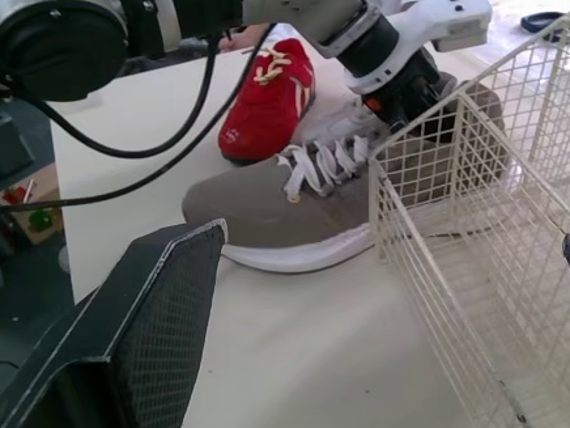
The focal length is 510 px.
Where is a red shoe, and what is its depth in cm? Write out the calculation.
Location: (267, 110)
Edge pixels: (242, 89), (299, 117)
Size in the image = √((299 - 242)² + (117 - 89)²) = 64 px
Physical size ≈ 6.4 cm
Distance = focal length · physical size / size in the image = 510 · 6.4 / 64 = 51.0 cm
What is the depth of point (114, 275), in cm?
7.0
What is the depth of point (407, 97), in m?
0.39
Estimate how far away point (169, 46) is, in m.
0.29
